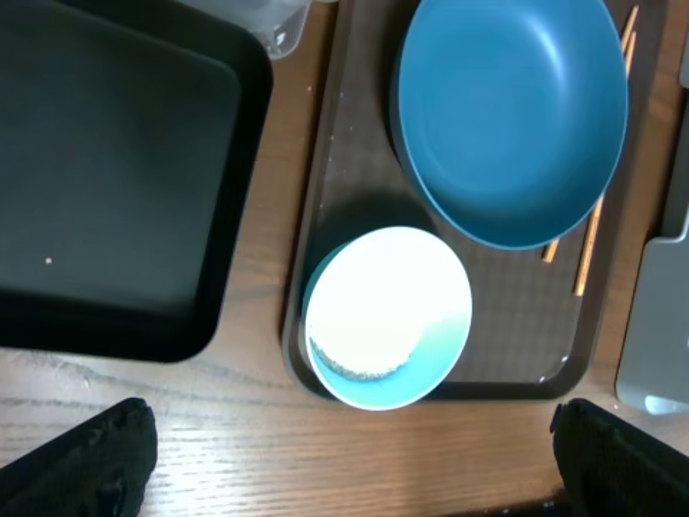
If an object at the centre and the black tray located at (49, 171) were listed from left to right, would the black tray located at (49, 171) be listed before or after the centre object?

before

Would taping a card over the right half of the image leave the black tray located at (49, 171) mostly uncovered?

yes

